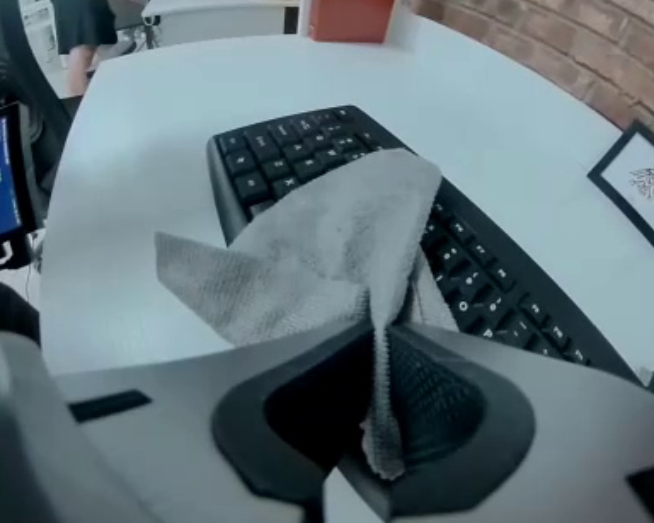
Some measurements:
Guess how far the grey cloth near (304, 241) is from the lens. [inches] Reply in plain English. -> The distance between the lens and the grey cloth near (304, 241) is 5.5 inches.
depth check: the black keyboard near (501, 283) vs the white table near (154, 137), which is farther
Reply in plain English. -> Between the black keyboard near (501, 283) and the white table near (154, 137), the more distant from the lens is the white table.
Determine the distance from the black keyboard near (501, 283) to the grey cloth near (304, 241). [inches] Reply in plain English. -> The 3D distance between the black keyboard near (501, 283) and the grey cloth near (304, 241) comes to 4.5 inches.
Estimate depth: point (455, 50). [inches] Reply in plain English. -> Point (455, 50) sits 13.1 inches from the camera.
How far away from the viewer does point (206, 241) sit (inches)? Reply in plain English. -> In camera coordinates, point (206, 241) has a depth of 6.2 inches.
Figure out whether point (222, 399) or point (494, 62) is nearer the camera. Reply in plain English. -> Depth-wise, of point (494, 62) and point (222, 399), the nearer is point (222, 399).
